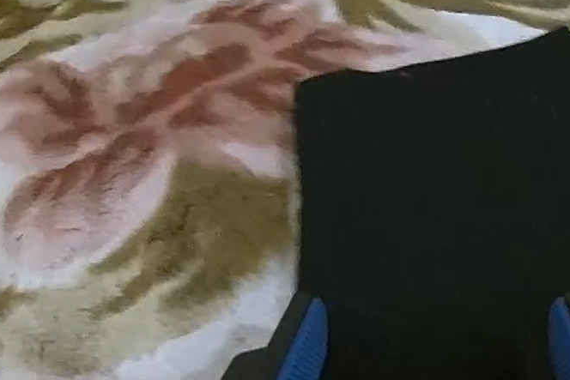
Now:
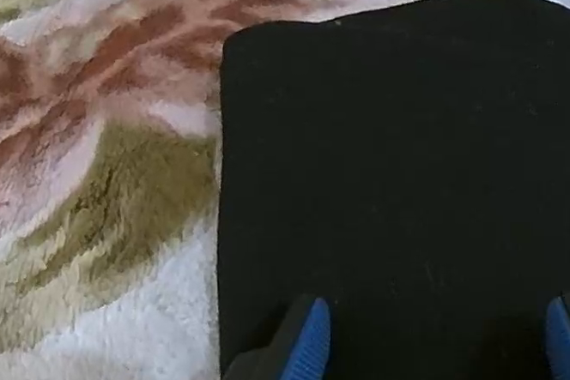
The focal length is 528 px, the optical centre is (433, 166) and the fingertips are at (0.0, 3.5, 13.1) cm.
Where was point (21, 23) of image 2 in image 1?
[82, 49]
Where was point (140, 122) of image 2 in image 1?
[214, 160]
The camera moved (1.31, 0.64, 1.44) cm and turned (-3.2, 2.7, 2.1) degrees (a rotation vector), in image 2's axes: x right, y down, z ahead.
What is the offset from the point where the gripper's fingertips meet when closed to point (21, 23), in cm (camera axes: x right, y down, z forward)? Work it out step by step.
Match in image 1: (82, 49)
Lens distortion: too large to triangulate
Depth by eye ≈ 20.2 cm
Right of the camera ≈ -21.1 cm
Down from the camera ≈ -7.3 cm
From the fingertips = (right, down, depth) - fingertips = (-21.1, -7.3, 20.2) - (0.0, 3.5, 13.1) = (-21.1, -10.8, 7.1) cm
Would closing now pinch that exact spot? no
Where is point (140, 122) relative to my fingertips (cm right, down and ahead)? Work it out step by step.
Match in image 1: (214, 160)
Lens distortion: too large to triangulate
Depth by eye ≈ 16.7 cm
Right of the camera ≈ -10.5 cm
Down from the camera ≈ -1.6 cm
From the fingertips = (right, down, depth) - fingertips = (-10.5, -1.6, 16.7) - (0.0, 3.5, 13.1) = (-10.5, -5.1, 3.6) cm
Would closing now pinch that exact spot? no
